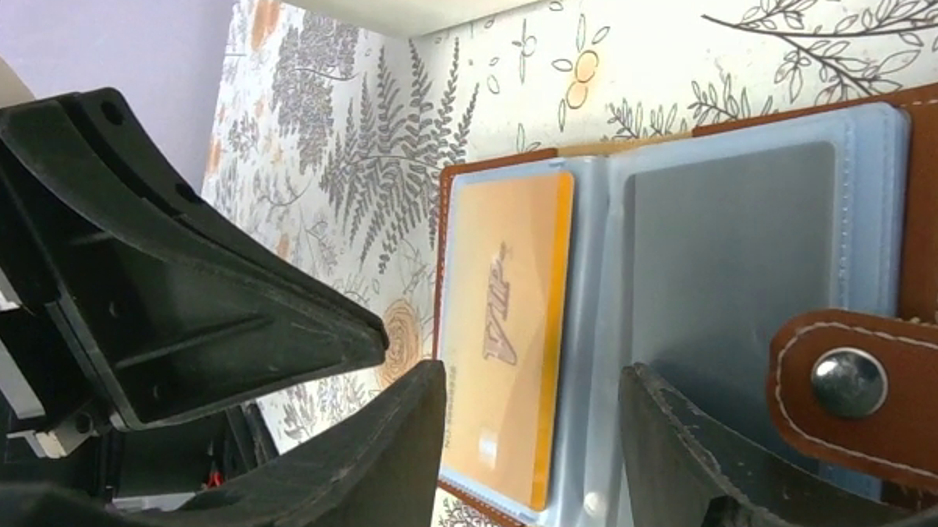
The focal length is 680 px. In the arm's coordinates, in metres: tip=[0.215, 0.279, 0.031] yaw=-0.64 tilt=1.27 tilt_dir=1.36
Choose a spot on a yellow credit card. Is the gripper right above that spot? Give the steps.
Yellow credit card: pixel (508, 225)
Where the gripper would land: (589, 381)
Gap right in the picture ≈ -0.027 m
Gap up in the picture ≈ 0.043 m
Picture right, in the arm's axes = (cos(yaw), sin(yaw)) = (cos(-0.64), sin(-0.64)) = (0.802, -0.597)
Picture up, in the arm's axes = (-sin(yaw), cos(yaw)) = (0.597, 0.802)
Move = gap right · picture right + gap up · picture up = -0.027 · (0.802, -0.597) + 0.043 · (0.597, 0.802) = (0.004, 0.051) m
Goal = tip + move = (0.215, 0.279) + (0.004, 0.051) = (0.219, 0.330) m
Distance to move = √(0.004² + 0.051²) = 0.051 m
Lined up (within 0.02 m)? 0.051 ≥ 0.02, so no
